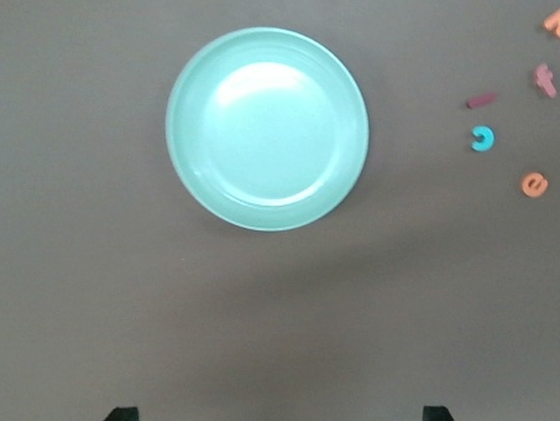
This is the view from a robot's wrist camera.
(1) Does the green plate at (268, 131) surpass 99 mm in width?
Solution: yes
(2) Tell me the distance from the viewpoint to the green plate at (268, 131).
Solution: 491 mm
